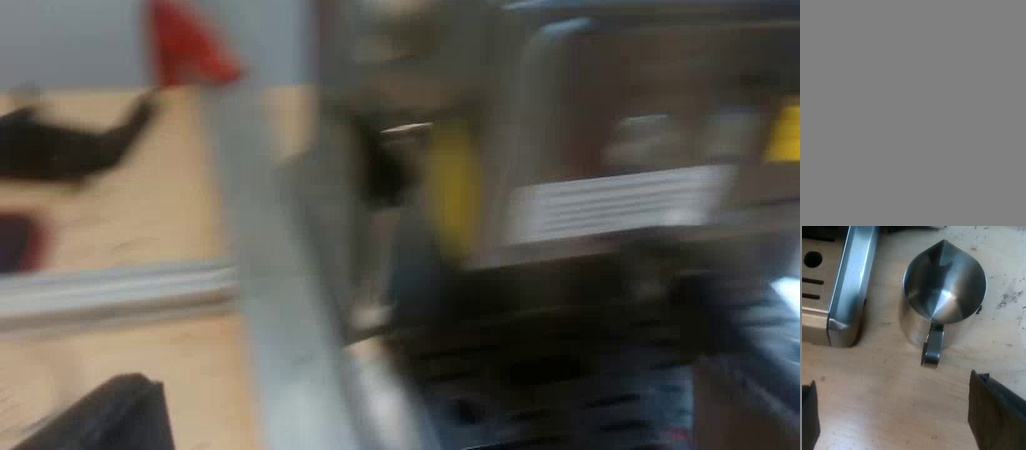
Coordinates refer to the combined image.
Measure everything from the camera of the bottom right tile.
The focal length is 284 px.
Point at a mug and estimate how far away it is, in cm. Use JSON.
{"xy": [944, 286], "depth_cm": 29.0}
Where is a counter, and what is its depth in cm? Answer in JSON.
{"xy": [874, 389], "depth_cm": 31.7}
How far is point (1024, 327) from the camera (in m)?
0.332
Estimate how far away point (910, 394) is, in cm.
31.5
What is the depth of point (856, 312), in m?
0.293
